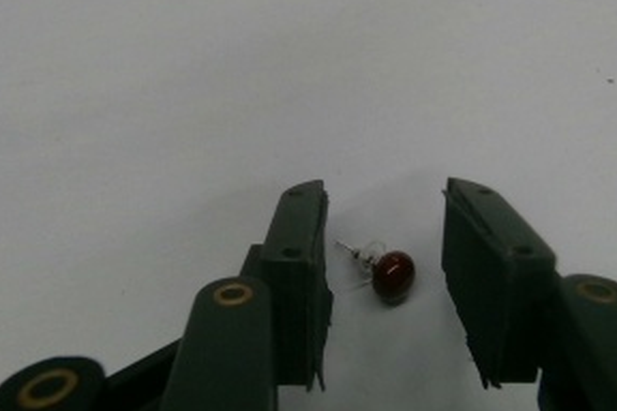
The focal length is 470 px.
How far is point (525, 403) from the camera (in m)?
0.102
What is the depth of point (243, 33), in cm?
14.6
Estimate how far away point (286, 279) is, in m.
0.070
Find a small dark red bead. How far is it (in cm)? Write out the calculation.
Location: (395, 268)
Edges: (394, 251), (394, 302)
Size in the image = 302 - 251 = 51 px
True size ≈ 1.2 cm
Distance = focal length * true size / size in the image = 470 * 1.2 / 51 = 11.1 cm
